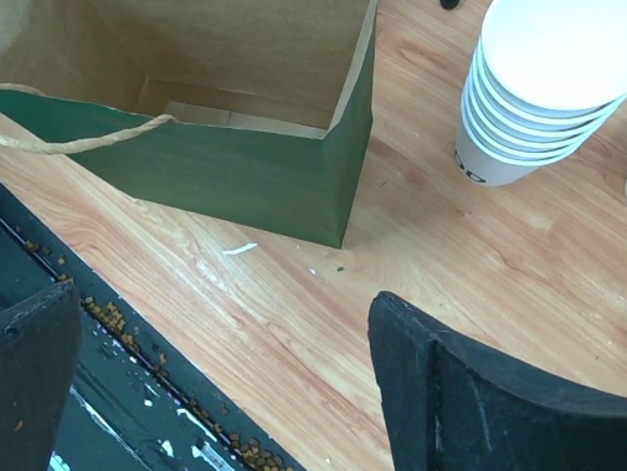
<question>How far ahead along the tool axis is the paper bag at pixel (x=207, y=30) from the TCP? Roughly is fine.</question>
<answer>The paper bag at pixel (x=207, y=30) is 11 in ahead.</answer>
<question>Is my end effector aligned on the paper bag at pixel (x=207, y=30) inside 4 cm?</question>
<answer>No</answer>
